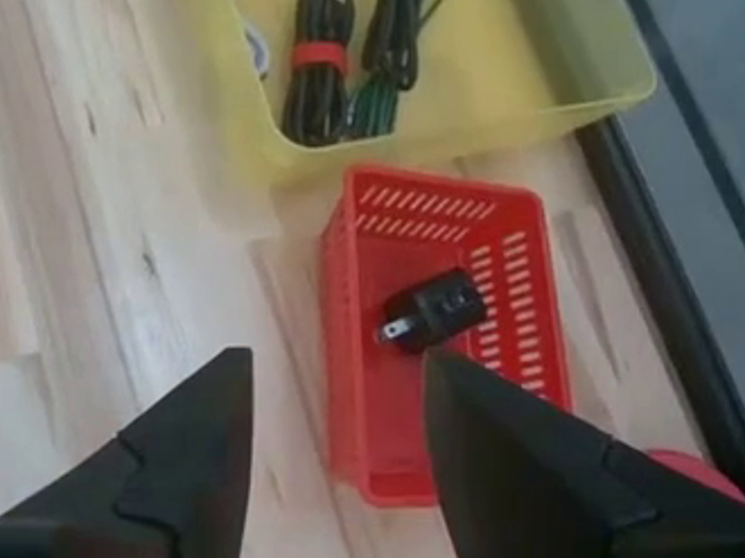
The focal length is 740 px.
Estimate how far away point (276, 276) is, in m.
0.377
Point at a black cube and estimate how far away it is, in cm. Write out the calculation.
Position in the image: (425, 310)
Opposite edges: (378, 336), (477, 292)
Apparent span = sqrt((477 - 378)**2 + (336 - 292)**2) = 108 px
Physical span ~ 5.6 cm
Depth = focal length * physical span / apparent span = 740 * 5.6 / 108 = 38.4 cm
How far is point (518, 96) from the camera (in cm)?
47.3
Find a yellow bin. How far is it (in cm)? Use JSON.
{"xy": [574, 41], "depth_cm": 46.7}
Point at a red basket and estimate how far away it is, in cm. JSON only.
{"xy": [472, 326], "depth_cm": 39.9}
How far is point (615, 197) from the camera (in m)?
0.469
